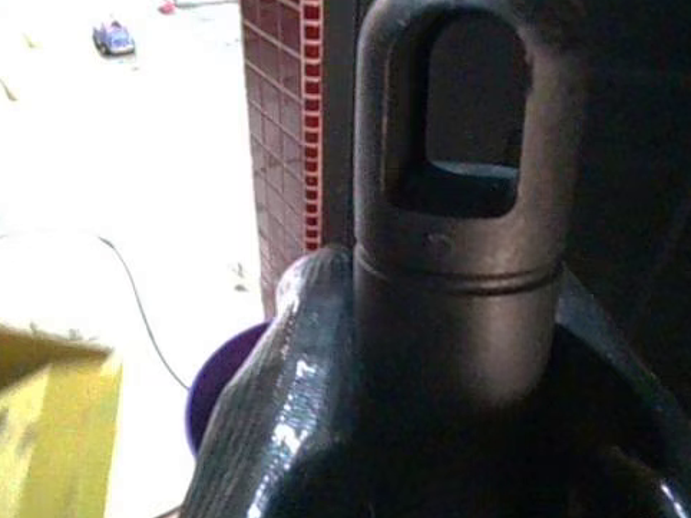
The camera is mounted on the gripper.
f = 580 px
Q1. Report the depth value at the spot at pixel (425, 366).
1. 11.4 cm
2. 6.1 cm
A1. 2. 6.1 cm

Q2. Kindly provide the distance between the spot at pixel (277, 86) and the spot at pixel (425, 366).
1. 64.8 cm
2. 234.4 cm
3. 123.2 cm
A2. 1. 64.8 cm

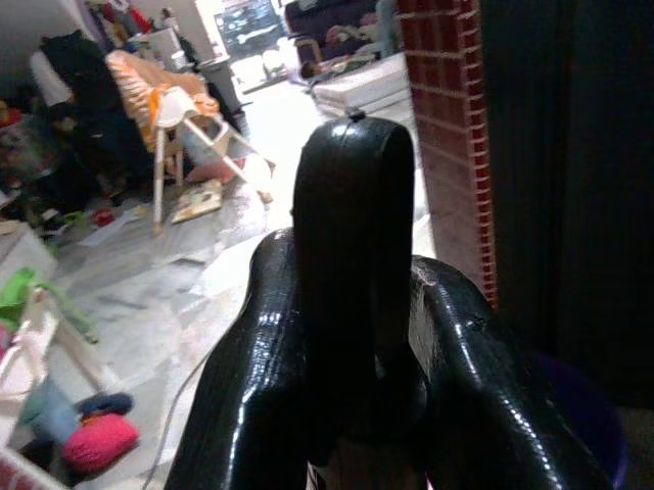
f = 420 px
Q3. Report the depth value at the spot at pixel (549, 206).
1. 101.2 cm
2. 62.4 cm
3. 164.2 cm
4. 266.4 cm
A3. 2. 62.4 cm

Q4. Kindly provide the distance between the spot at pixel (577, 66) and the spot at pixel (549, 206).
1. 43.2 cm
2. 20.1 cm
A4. 2. 20.1 cm

